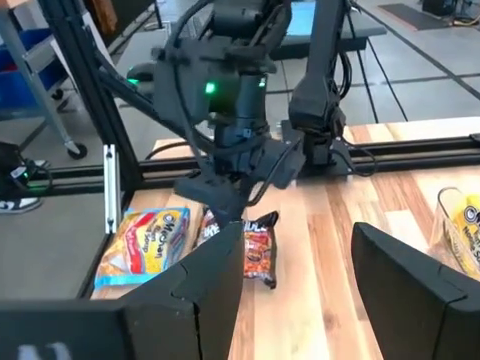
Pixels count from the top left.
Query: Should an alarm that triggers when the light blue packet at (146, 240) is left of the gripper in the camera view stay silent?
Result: no
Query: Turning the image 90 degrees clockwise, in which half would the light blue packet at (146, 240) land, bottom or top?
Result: top
